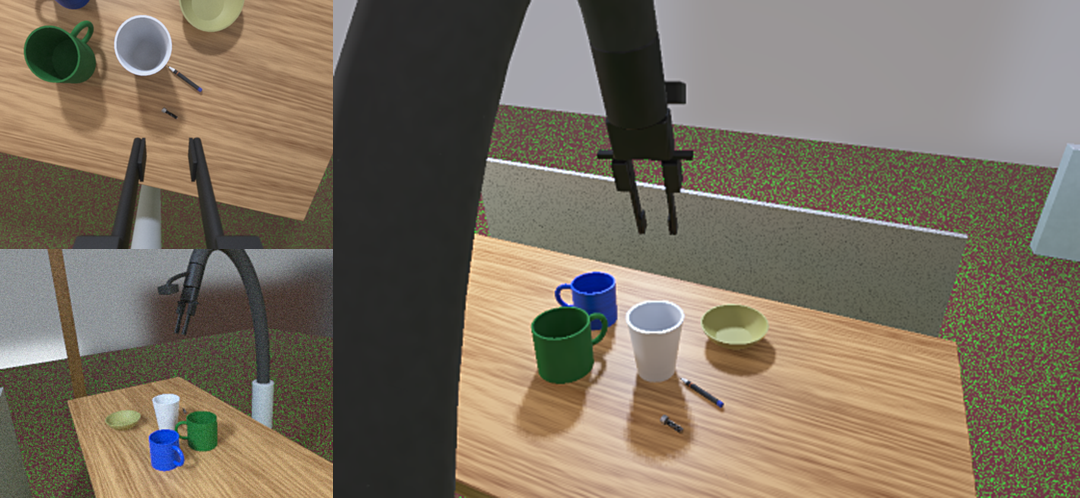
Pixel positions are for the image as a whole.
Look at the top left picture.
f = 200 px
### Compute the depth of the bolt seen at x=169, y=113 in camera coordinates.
That's 0.42 metres.

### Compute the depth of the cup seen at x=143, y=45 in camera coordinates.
That's 0.40 metres.

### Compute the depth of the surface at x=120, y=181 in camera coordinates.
That's 1.17 metres.

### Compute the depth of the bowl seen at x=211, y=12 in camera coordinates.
That's 0.39 metres.

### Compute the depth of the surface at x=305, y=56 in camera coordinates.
That's 0.42 metres.

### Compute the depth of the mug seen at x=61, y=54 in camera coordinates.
That's 0.40 metres.

